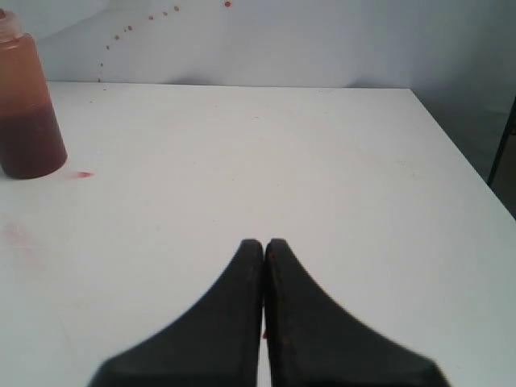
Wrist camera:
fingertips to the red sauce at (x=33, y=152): 414 mm.
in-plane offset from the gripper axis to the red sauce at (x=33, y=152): 246 mm to the left; 56 mm down.
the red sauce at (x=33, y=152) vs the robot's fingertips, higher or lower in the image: Higher.
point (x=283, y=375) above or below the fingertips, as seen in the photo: Below.
